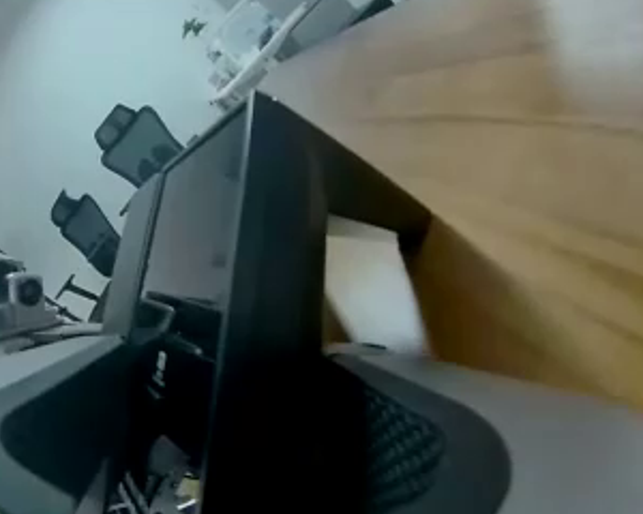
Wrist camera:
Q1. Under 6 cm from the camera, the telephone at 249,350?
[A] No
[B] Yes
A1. A

